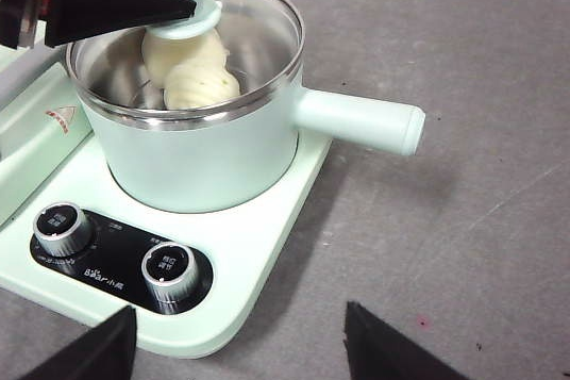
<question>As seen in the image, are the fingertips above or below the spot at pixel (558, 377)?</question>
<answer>above</answer>
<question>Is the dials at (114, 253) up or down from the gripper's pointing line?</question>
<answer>down</answer>
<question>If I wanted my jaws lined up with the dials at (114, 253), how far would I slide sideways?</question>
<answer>8.4 cm left</answer>
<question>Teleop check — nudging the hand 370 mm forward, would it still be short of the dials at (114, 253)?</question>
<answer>no</answer>
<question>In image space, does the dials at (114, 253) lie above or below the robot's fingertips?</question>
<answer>above</answer>
